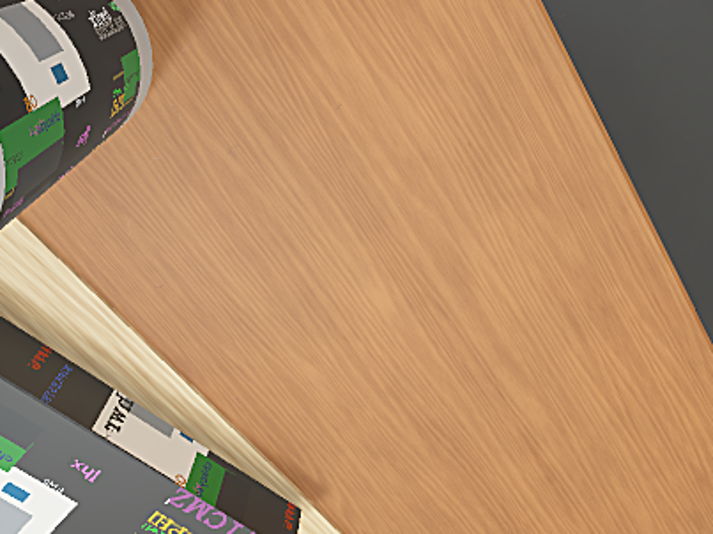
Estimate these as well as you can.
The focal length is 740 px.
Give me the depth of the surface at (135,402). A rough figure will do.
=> In camera coordinates, the surface at (135,402) has a depth of 35cm.
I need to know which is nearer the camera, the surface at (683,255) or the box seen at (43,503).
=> For the surface at (683,255) versus the box seen at (43,503), closer to the camera is the box seen at (43,503).
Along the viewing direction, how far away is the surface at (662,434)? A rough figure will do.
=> In camera coordinates, the surface at (662,434) has a depth of 35cm.
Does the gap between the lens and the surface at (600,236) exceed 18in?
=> no
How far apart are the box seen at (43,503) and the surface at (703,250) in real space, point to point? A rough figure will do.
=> From the box seen at (43,503) to the surface at (703,250) it is 98cm.
